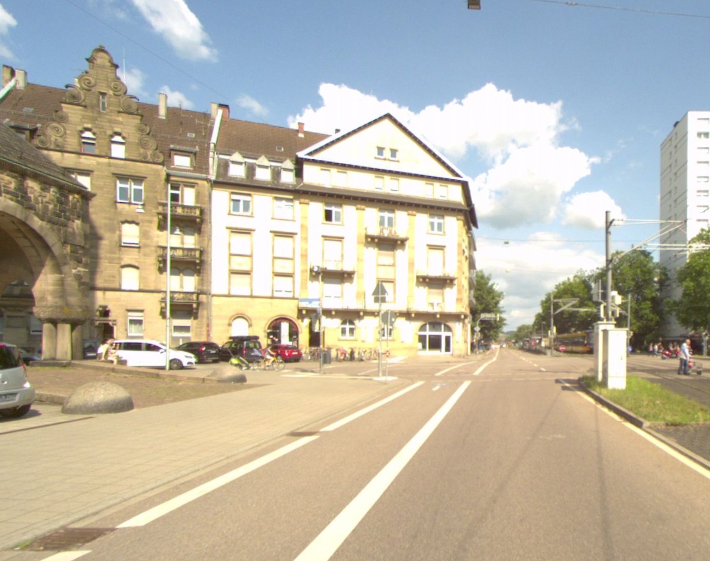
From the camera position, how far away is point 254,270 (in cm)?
4851

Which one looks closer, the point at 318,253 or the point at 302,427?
the point at 302,427

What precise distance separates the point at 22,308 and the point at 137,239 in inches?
366

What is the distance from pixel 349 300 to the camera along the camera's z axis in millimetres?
49224

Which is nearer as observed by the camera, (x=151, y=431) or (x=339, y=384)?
(x=151, y=431)

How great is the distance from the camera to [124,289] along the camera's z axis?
4725cm

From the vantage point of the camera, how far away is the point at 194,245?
48.3 metres

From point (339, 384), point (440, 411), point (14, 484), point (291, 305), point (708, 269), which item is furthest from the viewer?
point (708, 269)

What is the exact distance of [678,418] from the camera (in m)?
8.00

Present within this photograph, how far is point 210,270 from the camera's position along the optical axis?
157ft

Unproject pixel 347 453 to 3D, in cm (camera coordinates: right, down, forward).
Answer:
(-7, 278, 801)

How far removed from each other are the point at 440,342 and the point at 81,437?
45634 millimetres

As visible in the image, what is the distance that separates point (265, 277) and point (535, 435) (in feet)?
137

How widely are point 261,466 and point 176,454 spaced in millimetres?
1714

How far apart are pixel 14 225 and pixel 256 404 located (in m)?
10.0

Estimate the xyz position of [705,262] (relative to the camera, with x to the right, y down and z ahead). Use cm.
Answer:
(5095, -350, 6291)

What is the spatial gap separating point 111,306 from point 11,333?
21.5ft

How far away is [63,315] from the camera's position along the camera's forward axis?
20096 millimetres

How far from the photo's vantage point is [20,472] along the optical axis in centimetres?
782

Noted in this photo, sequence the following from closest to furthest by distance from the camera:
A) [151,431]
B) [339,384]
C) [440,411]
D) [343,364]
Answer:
[151,431] < [440,411] < [339,384] < [343,364]

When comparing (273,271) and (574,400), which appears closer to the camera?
(574,400)

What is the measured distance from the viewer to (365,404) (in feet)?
48.2

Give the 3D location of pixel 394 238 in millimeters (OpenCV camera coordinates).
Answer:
(4318, -4007, 49596)
